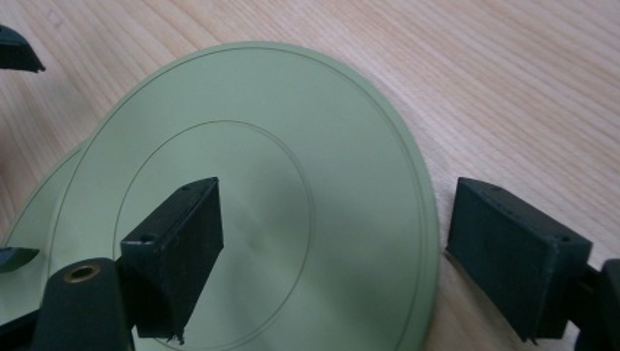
line length the surface at [50, 253] to the surface at [531, 135]: 8 inches.
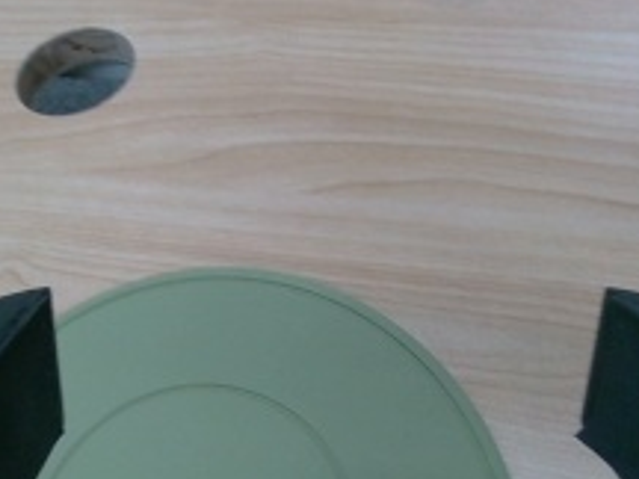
line length the surface at [238, 350] to the surface at [320, 391]: 1 inch.
